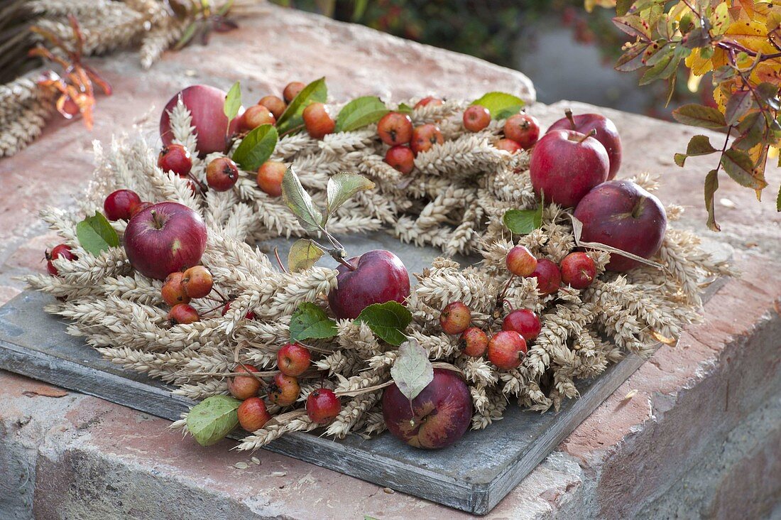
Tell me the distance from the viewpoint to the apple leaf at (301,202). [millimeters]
974 millimeters
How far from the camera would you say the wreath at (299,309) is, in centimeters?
93.7 centimeters
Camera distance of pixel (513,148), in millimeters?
1145 millimeters
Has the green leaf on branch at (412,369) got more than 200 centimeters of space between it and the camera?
nope
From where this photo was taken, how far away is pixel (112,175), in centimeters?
114.8 centimeters
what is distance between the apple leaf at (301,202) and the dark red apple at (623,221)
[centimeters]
25.0 centimeters
